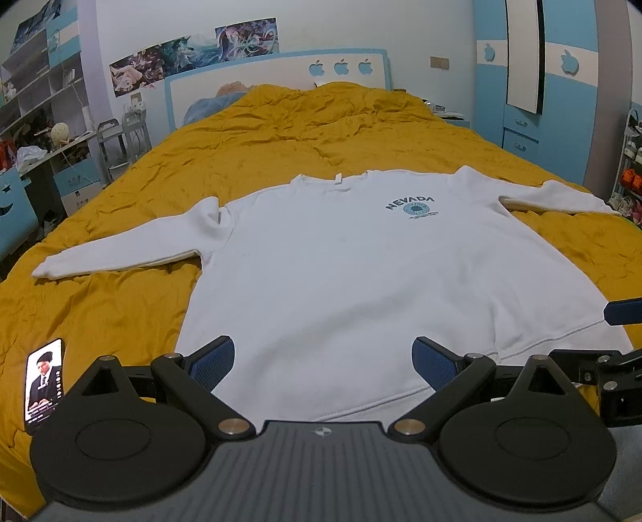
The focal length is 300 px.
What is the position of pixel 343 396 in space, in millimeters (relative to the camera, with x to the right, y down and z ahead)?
(16, 96, 204)

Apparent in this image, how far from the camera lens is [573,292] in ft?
0.829

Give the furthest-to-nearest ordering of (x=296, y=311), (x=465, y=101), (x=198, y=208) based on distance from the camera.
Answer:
(x=465, y=101), (x=198, y=208), (x=296, y=311)

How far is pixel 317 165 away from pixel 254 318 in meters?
0.589

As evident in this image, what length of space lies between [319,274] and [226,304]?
11.3 centimetres

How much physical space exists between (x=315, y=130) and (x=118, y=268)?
100.4cm

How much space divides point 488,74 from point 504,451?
98.54 inches

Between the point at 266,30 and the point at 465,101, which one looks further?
the point at 465,101

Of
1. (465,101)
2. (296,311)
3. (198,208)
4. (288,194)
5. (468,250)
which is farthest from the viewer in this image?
(465,101)

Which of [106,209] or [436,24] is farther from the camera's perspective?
[436,24]

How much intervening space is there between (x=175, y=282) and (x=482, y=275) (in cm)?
40.3

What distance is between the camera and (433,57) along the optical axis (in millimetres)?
1729

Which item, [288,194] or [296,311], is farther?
[288,194]

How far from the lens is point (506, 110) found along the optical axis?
1609mm

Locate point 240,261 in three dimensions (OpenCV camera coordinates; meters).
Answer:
(-0.113, -0.006, 0.403)

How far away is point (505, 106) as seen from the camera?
160.3cm

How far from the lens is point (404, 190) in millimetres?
580

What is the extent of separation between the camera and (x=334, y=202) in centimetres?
56.2

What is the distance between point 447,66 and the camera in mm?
1771

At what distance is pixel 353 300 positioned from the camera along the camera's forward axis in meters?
0.289

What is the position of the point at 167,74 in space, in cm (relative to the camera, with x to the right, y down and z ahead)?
(-109.9, -135.7, 158.7)

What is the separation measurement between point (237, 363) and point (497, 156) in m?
0.939

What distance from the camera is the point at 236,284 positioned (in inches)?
13.60
